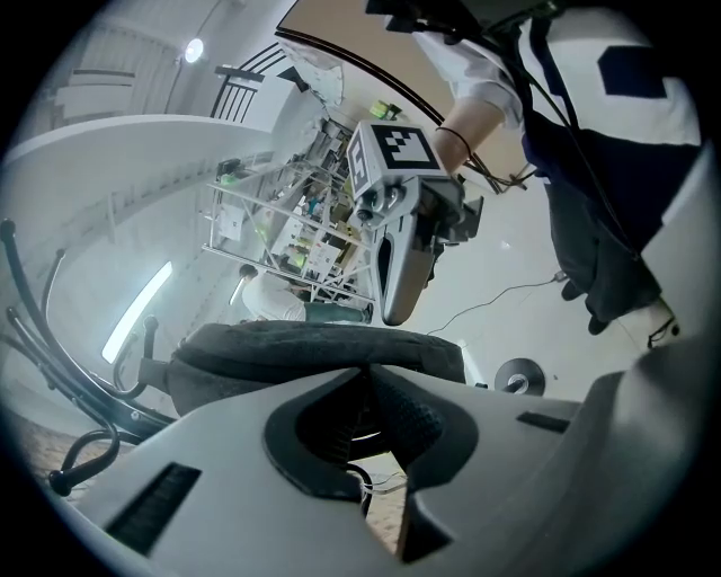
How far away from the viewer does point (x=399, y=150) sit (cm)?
11.5
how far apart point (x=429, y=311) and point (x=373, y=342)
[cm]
136.1
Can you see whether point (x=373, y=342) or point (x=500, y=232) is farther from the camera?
point (x=500, y=232)
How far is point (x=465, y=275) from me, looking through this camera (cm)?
119.3
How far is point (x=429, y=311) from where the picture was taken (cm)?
140.2
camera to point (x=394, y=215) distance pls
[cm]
15.6
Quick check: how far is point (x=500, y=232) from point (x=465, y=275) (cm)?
41.5
